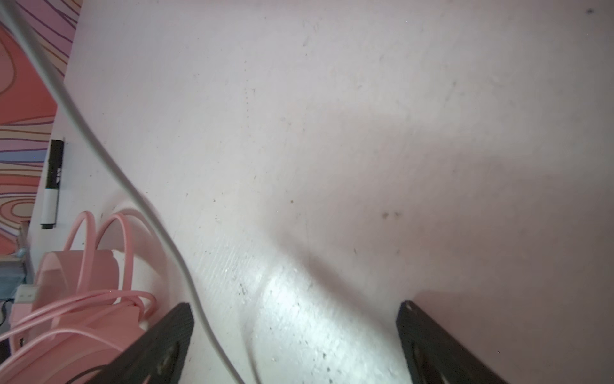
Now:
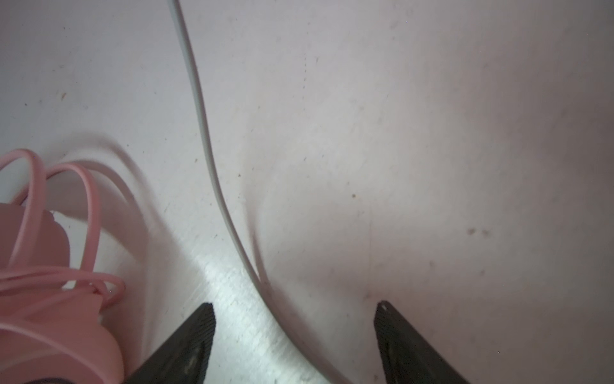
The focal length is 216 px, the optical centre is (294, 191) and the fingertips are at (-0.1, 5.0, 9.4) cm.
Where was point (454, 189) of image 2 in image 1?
[366, 180]
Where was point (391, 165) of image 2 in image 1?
[316, 169]
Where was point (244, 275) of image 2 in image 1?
[225, 279]
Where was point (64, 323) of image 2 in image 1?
[112, 327]
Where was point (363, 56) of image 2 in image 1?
[286, 78]
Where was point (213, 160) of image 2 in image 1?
[197, 192]
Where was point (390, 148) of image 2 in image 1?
[314, 154]
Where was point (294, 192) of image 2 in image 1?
[251, 207]
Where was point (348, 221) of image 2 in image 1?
[290, 224]
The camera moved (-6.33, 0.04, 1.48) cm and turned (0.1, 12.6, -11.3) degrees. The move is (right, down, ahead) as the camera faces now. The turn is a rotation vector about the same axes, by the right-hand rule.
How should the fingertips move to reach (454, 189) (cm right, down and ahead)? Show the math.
Match in image 1: (366, 180)
Lens distortion: small
Corrected for the turn = (366, 180) rotated by (-0.1, -12.6, 11.3) degrees = (317, 190)
Parallax in x = 317 - 454 = -137 px
Pixels from centre = 317 - 294 = 23 px
Depth = (focal length * move right - pixels from centre * move ahead) / parallax = (216 * (-6.33) - 23 * 1.48) / (-137) = (-1367.28 - 34.04) / (-137) = -1401.32 / (-137) = 10.2 cm
Right of the camera = (x - centre x) * depth / focal length = (454 - 294) * 10.2 / 216 = 7.6 cm
Down from the camera = (y - centre y) * depth / focal length = (189 - 191) * 10.2 / 216 = -0.1 cm
From the fingertips = (right, down, depth) - fingertips = (7.6, -0.1, 10.2) - (-0.1, 5.0, 9.4) = (7.7, -5.1, 0.8) cm
Between the fingers? no
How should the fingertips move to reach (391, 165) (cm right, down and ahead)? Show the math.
Match in image 1: (316, 169)
Lens distortion: small
Corrected for the turn = (316, 169) rotated by (-0.1, -12.6, 11.3) degrees = (272, 169)
Parallax in x = 272 - 391 = -119 px
Pixels from centre = 272 - 294 = -22 px
Depth = (focal length * move right - pixels from centre * move ahead) / parallax = (216 * (-6.33) - (-22) * 1.48) / (-119) = (-1367.28 - (-32.56)) / (-119) = -1334.72 / (-119) = 11.2 cm
Right of the camera ≈ 5.1 cm
Down from the camera ≈ -1.2 cm
From the fingertips = (right, down, depth) - fingertips = (5.1, -1.2, 11.2) - (-0.1, 5.0, 9.4) = (5.2, -6.2, 1.8) cm
Between the fingers? no
